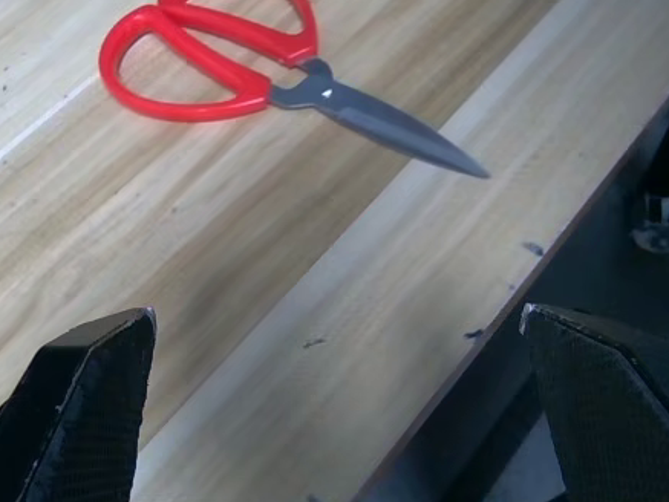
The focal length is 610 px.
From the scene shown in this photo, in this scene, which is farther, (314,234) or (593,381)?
(314,234)

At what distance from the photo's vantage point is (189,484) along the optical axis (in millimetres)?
162

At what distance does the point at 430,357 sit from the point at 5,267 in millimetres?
154

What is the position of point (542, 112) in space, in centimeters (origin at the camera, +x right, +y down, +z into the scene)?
(7.2, -4.8, 21.7)

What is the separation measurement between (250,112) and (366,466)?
139 millimetres

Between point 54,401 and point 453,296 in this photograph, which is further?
point 453,296

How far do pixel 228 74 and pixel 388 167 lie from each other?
0.077 m

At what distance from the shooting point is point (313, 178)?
0.702ft

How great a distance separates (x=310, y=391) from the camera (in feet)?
0.568

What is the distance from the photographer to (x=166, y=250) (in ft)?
0.673

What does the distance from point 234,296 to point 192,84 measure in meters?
0.104

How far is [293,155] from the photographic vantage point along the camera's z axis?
0.724ft

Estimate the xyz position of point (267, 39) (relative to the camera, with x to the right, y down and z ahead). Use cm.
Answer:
(-2.7, -8.5, 24.4)

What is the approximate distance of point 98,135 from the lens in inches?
9.47

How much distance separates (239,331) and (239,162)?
2.70 inches

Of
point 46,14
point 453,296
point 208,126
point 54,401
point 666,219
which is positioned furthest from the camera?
point 666,219

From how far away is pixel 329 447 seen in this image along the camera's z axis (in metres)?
0.164

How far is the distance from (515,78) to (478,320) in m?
0.099

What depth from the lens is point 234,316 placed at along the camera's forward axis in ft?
0.619

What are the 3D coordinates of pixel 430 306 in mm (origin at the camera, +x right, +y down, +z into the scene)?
(28, 17, 183)

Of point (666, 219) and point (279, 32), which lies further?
point (666, 219)

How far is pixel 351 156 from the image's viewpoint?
21.7 centimetres

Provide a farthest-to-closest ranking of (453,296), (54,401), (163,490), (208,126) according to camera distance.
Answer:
(208,126)
(453,296)
(163,490)
(54,401)
